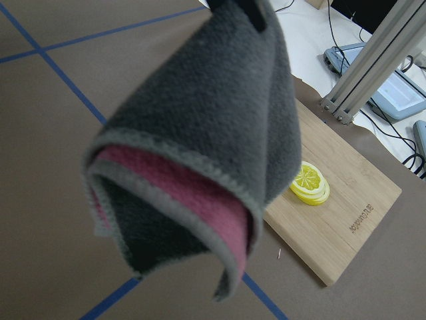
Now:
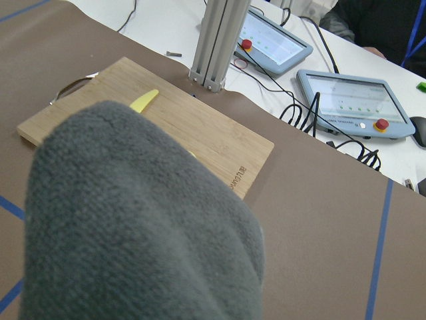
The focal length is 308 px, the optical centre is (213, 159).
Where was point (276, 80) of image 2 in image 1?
[393, 125]
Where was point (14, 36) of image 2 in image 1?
[173, 34]
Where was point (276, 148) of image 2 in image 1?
[402, 195]
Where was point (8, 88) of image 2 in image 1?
hidden
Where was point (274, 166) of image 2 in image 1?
[398, 212]
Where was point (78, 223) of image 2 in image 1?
moved
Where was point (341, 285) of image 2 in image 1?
out of view
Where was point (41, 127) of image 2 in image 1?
hidden
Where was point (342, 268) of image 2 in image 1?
out of view
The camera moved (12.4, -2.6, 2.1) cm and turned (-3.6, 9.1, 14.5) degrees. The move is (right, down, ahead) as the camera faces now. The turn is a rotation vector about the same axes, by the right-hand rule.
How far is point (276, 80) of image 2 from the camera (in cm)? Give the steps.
Match in image 1: (393, 125)
Lens distortion: small
Without the rotation = (393, 125) rotated by (3.6, -9.1, -14.5) degrees = (319, 73)
Parallax in x = 319 − 276 = 43 px
Pixels from centre = 319 − 213 = 106 px
Depth = (focal length × move right − pixels from centre × move ahead) / parallax = (308 × 12.4 − 106 × 2.1) / 43 = (3819.2 − 222.6) / 43 = 3596.6 / 43 = 83.6 cm
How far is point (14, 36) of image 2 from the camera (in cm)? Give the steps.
Match in image 1: (173, 34)
Lens distortion: small
Without the rotation = (173, 34) rotated by (3.6, -9.1, -14.5) degrees = (85, 27)
Parallax in x = 85 − 14 = 71 px
Pixels from centre = 85 − 213 = -128 px
Depth = (focal length × move right − pixels from centre × move ahead) / parallax = (308 × 12.4 − (-128) × 2.1) / 71 = (3819.2 − (-268.8)) / 71 = 4088 / 71 = 57.6 cm
